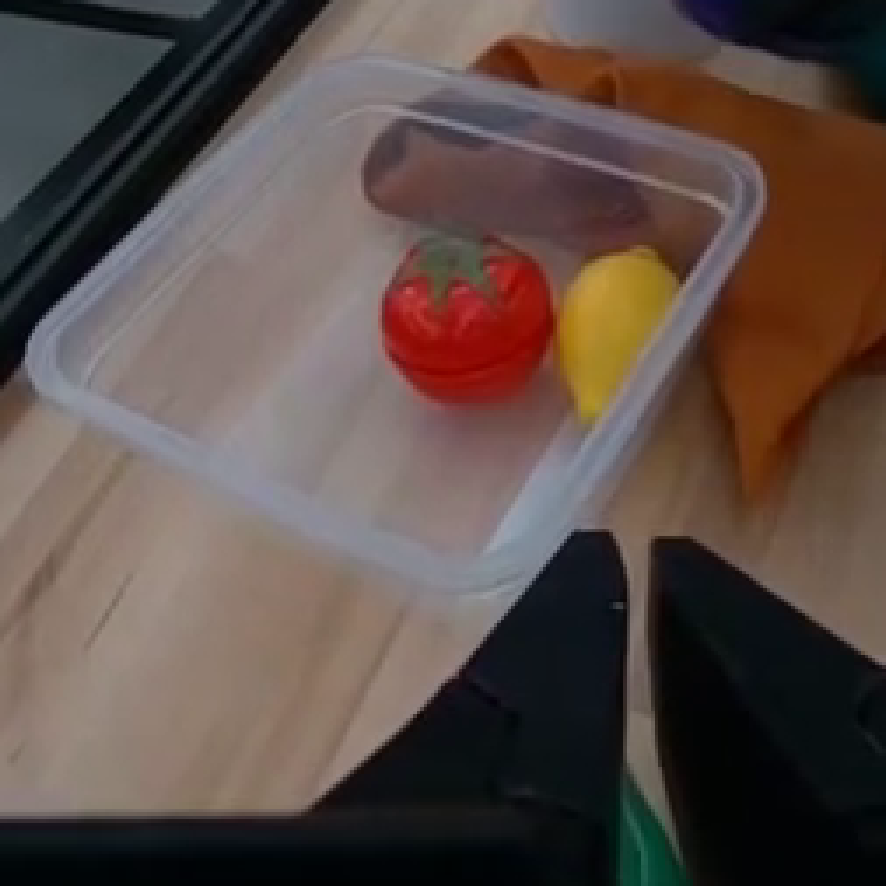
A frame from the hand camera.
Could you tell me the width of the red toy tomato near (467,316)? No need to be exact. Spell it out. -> Fifty-two millimetres
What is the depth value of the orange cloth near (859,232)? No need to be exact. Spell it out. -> Three hundred thirty-eight millimetres
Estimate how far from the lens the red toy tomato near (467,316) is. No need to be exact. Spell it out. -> Three hundred thirty-eight millimetres
